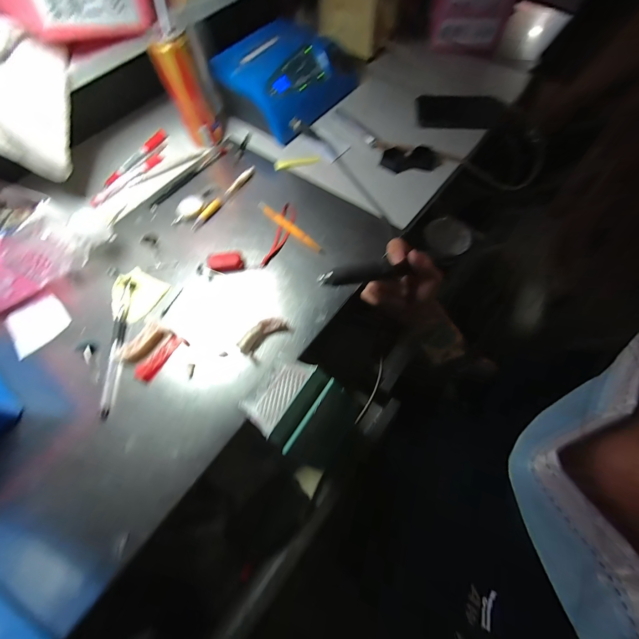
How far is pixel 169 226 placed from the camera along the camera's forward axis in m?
0.408

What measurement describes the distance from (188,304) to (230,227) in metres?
0.135

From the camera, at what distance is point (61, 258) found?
357 mm

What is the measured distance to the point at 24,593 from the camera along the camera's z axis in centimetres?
24.9

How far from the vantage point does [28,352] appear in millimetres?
337

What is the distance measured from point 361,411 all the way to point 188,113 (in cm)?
54.5

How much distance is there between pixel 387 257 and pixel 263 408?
21.6 cm

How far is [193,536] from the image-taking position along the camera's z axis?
357mm

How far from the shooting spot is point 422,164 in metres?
0.446

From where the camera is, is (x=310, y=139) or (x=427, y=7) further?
(x=427, y=7)

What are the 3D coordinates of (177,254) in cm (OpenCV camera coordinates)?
(-20.0, -9.2, 39.0)

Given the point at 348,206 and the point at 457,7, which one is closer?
the point at 348,206

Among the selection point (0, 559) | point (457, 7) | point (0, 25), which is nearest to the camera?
point (0, 559)

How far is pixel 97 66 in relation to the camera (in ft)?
1.214

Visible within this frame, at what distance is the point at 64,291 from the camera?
14.83 inches

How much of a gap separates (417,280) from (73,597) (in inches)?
18.61

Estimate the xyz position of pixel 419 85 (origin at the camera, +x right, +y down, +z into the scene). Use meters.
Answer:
(0.218, -0.509, 0.600)

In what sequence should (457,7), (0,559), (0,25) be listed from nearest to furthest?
(0,559)
(0,25)
(457,7)

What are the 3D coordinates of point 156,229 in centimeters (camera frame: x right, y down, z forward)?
(-23.9, -13.1, 40.4)

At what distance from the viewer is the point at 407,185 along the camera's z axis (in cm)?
47.0

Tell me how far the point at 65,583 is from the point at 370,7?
95.5cm

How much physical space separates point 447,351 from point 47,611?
0.503 metres

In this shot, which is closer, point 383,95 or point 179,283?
point 179,283
